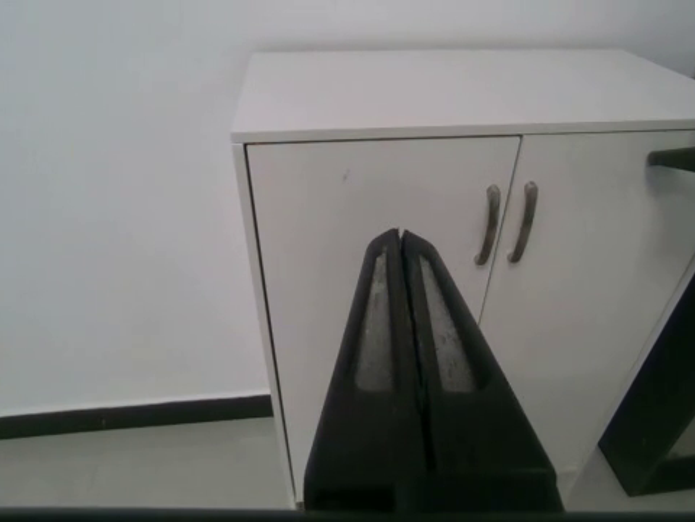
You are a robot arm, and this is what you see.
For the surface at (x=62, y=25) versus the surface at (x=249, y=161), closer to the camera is the surface at (x=249, y=161).
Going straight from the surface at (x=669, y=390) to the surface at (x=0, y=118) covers 112.9 cm.
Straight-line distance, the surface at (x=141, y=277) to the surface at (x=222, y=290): 13.8 cm.
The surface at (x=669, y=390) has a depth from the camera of 80.8 cm.
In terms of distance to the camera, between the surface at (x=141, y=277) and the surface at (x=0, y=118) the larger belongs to the surface at (x=141, y=277).
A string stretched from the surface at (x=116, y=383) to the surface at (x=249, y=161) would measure 77.4 cm.
